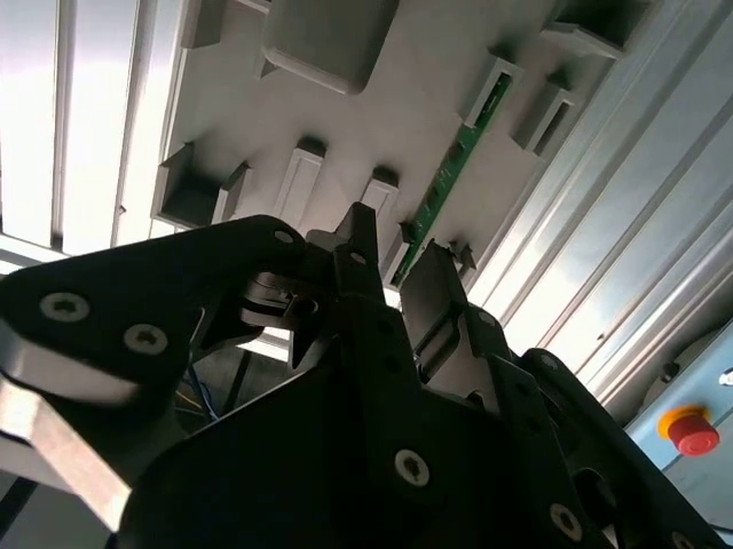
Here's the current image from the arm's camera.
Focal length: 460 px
depth of the ram @ 447,172
=> 26.0 cm.
depth of the spot at 263,288
=> 10.7 cm.
depth of the spot at 243,421
=> 6.9 cm.
depth of the spot at 233,166
=> 27.4 cm.
depth of the spot at 550,260
=> 30.9 cm.
depth of the spot at 297,332
=> 11.3 cm.
